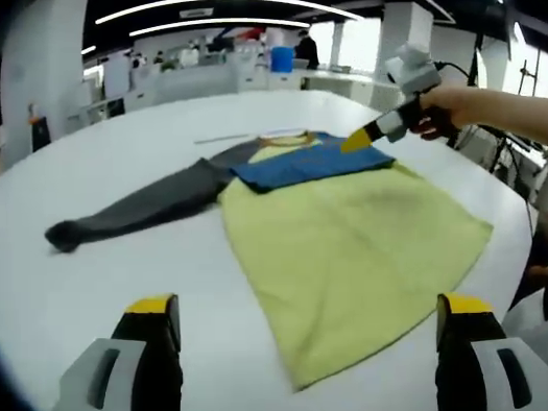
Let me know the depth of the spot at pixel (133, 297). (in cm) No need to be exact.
17 cm
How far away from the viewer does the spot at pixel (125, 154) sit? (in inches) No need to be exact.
17 in
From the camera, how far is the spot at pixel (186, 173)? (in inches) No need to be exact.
14 in
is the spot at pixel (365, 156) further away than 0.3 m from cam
yes
